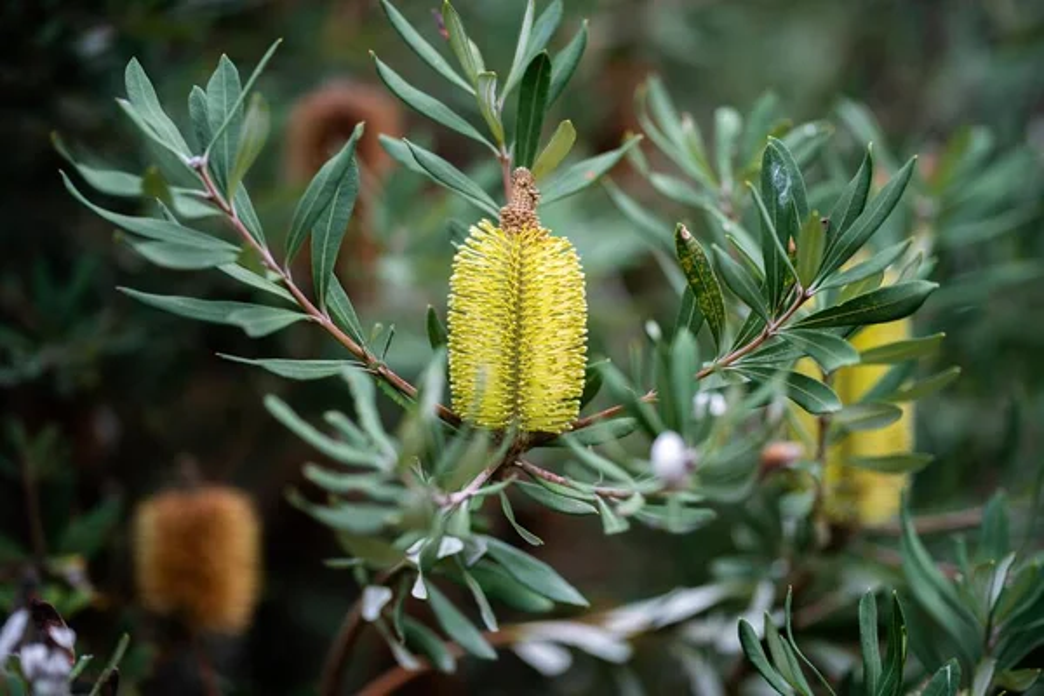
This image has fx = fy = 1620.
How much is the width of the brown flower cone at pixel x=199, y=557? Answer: 0.080 m
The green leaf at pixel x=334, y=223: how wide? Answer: 0.013 m
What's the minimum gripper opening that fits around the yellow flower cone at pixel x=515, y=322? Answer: 0.057 m
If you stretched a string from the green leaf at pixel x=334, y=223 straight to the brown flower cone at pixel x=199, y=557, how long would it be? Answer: 0.366 m
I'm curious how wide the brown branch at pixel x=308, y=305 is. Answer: 0.004 m
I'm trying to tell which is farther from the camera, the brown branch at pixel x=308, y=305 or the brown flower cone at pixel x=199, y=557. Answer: the brown flower cone
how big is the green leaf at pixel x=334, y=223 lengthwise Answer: 0.080 m
